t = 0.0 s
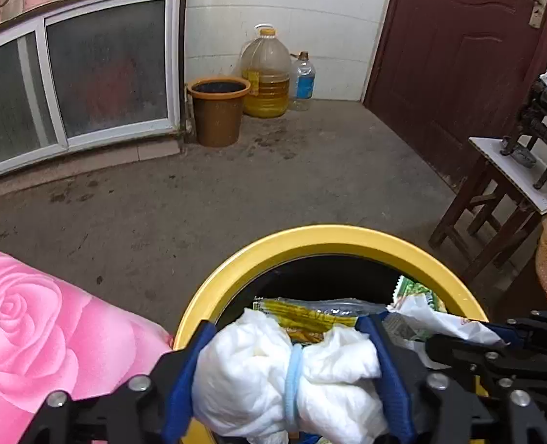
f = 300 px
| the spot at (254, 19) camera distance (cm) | 135 |
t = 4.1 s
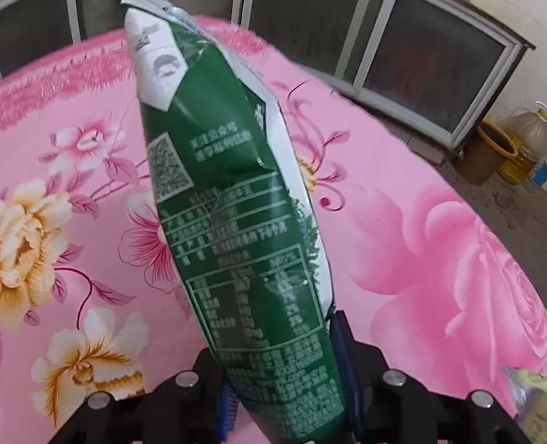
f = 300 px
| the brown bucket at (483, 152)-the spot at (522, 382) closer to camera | spot at (522, 382) |
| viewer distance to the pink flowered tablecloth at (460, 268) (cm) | 23 |
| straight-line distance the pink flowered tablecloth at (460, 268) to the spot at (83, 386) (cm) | 31 |
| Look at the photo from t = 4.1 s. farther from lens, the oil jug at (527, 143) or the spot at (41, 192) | oil jug at (527, 143) |
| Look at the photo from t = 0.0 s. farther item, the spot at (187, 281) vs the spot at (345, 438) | spot at (187, 281) |
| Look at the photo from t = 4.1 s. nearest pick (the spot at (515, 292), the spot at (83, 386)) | spot at (83, 386) |
